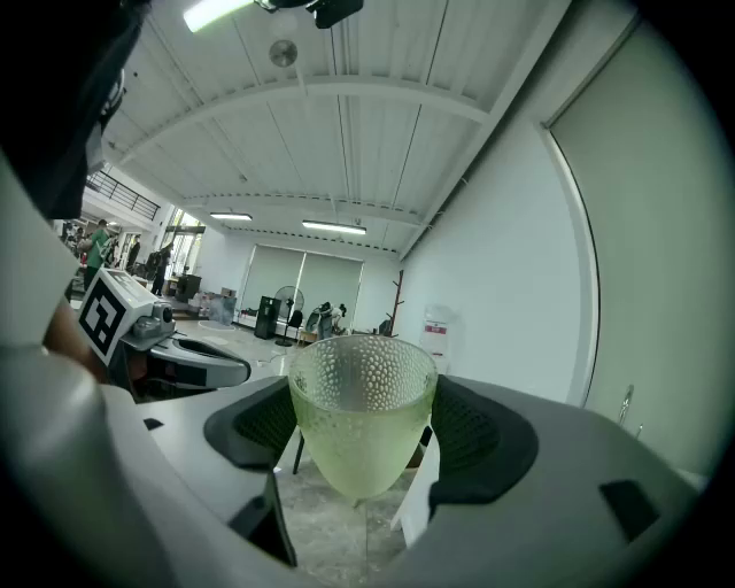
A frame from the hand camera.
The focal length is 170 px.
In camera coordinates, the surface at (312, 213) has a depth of 10.5 ft.
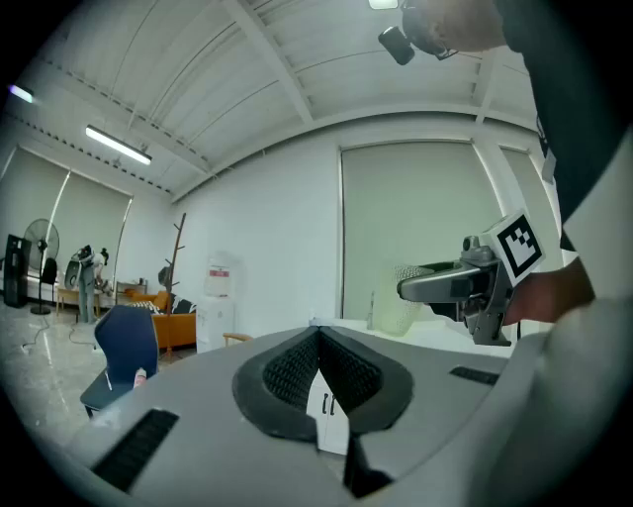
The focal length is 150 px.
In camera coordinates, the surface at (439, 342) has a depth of 2.1 ft.
